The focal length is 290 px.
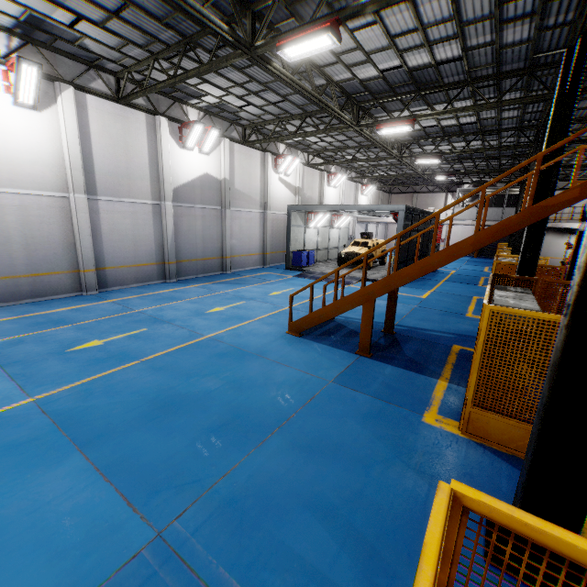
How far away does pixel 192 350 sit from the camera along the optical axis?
301 inches

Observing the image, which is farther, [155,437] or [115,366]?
[115,366]

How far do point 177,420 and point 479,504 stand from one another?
4833mm

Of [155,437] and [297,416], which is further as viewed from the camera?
[297,416]

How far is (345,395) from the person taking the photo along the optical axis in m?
5.89

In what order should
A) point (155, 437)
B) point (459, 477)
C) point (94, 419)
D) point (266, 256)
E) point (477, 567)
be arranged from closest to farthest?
point (477, 567), point (459, 477), point (155, 437), point (94, 419), point (266, 256)

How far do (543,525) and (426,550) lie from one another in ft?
1.65

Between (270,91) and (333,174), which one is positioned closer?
(270,91)

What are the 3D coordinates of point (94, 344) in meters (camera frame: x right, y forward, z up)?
(-5.28, 7.80, -1.35)

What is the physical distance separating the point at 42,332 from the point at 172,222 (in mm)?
8404

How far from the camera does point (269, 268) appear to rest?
71.5ft

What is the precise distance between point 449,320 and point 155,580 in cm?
1103

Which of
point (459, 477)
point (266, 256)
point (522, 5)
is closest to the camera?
point (459, 477)

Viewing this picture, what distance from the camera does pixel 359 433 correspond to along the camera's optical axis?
15.9 ft

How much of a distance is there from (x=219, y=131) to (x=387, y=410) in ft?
52.2

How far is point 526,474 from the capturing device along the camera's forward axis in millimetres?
2926

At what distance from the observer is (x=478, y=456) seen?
445cm

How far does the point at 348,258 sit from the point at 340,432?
1738cm

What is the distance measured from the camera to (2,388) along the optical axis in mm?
5699

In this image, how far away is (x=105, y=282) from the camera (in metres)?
13.3

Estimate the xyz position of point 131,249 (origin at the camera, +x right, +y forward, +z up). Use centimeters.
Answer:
(-772, 1400, 208)

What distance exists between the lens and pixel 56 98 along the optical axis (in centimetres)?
1086

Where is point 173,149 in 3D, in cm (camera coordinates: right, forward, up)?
(-608, 1491, 734)
